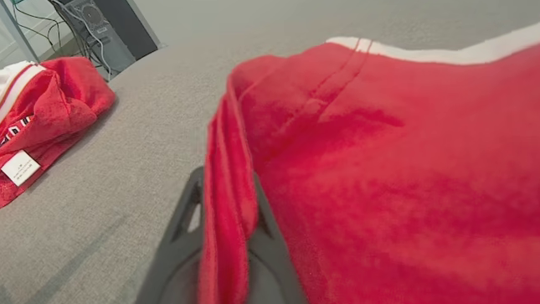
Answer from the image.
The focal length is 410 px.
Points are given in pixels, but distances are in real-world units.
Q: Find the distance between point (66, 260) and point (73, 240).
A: I'd say 1.5 cm.
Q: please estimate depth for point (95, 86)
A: The camera is 40.5 cm from point (95, 86).
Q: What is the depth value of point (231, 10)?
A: Its depth is about 79.5 cm.
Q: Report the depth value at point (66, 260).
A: Its depth is about 24.6 cm.
